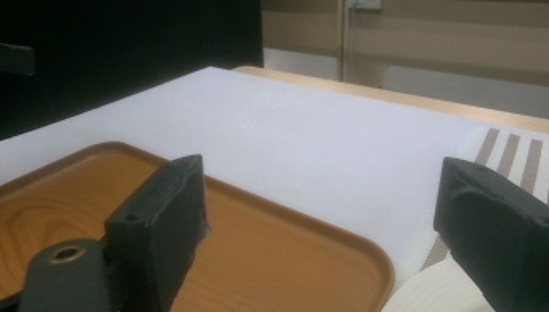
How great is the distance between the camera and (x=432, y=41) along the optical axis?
143.2cm

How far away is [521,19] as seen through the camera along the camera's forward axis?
122.5cm

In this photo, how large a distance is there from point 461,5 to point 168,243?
5.153 ft

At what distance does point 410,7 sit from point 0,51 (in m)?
1.474

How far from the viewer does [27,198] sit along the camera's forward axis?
13.71 inches

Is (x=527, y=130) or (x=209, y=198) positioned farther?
(x=527, y=130)

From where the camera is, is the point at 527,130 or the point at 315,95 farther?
the point at 315,95

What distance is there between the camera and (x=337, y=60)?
1.716m

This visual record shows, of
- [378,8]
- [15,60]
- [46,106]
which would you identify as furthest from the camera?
[378,8]

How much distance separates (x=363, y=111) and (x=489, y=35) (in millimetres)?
1165

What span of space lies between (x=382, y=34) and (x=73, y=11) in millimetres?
1252

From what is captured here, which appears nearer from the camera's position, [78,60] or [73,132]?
[73,132]

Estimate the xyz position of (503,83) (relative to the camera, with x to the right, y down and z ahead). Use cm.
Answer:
(100.8, -32.0, 145.7)

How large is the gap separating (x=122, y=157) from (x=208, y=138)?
0.102 metres

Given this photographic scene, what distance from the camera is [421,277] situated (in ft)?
0.649

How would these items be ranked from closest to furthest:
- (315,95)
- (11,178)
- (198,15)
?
(11,178) < (315,95) < (198,15)

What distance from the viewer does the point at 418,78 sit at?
5.125ft

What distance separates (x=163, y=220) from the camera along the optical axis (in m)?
0.069

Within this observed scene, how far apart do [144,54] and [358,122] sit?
622 millimetres

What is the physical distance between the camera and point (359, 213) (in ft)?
0.991

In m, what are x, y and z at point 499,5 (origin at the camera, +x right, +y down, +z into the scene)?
(0.841, -0.563, 1.240)

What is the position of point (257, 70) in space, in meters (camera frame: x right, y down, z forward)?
(-0.040, -0.201, 0.811)

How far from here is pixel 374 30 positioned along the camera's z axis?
1548 mm
